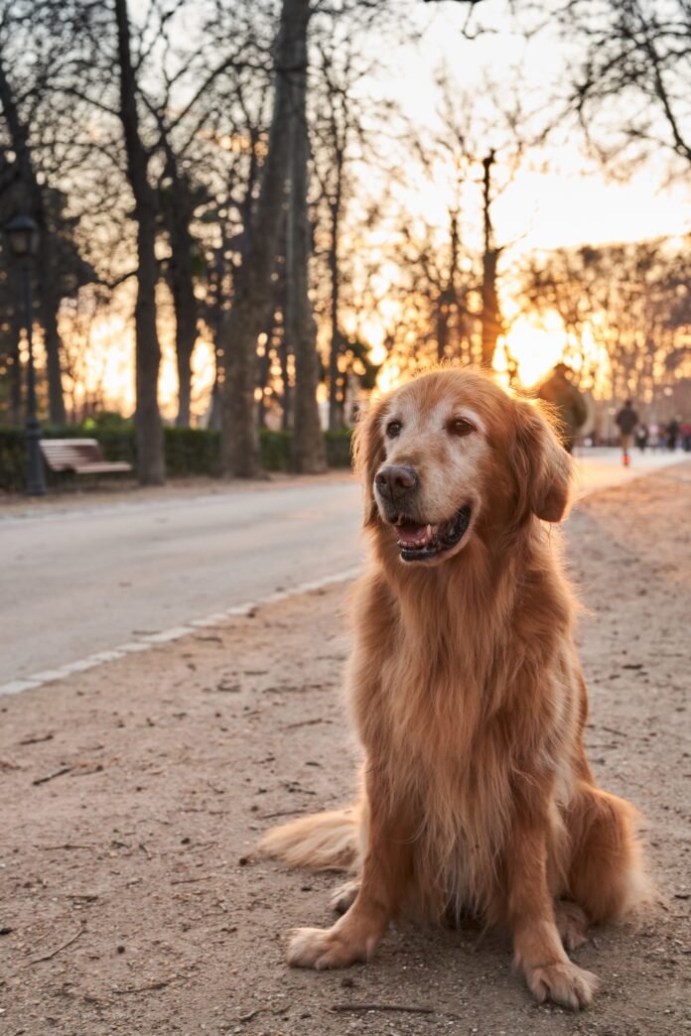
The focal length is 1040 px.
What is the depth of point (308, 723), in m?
5.094
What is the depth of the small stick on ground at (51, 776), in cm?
422.7
